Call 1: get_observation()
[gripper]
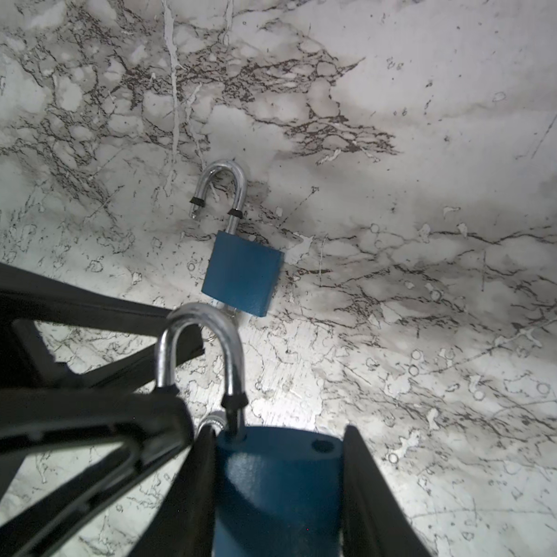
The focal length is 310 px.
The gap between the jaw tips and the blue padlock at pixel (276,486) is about 1.4 cm.
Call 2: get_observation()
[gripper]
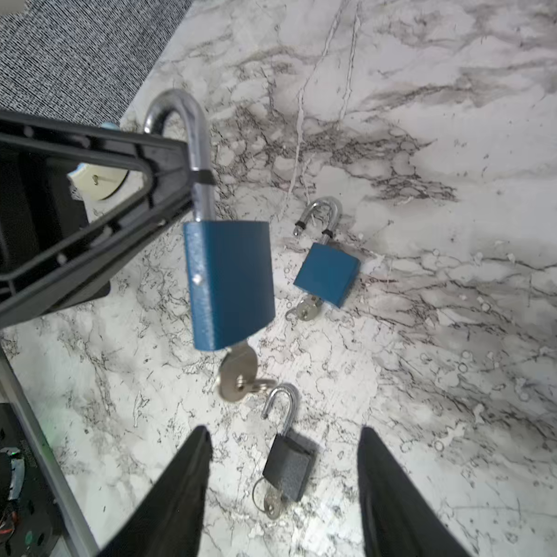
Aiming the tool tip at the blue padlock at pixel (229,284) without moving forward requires 1.5 cm to the left and 4.3 cm up.
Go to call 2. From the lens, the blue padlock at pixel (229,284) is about 8.9 cm away.
